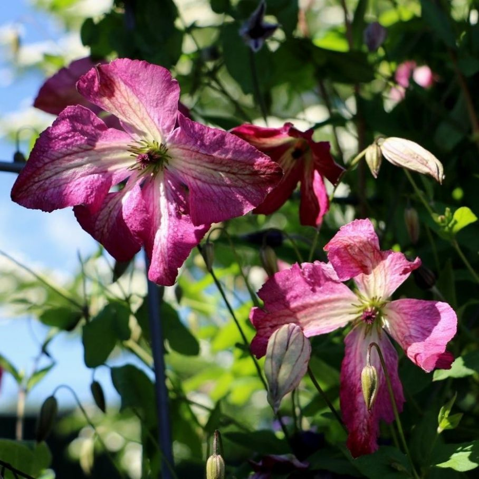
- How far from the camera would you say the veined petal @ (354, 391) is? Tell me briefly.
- Estimated at 41.2 cm.
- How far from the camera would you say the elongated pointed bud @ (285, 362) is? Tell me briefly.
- Estimated at 38.6 cm.
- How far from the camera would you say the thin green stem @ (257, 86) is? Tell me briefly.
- Estimated at 52.0 cm.
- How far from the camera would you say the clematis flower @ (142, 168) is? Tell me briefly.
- Estimated at 43.0 cm.
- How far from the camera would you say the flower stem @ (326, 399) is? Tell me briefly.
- Estimated at 41.7 cm.
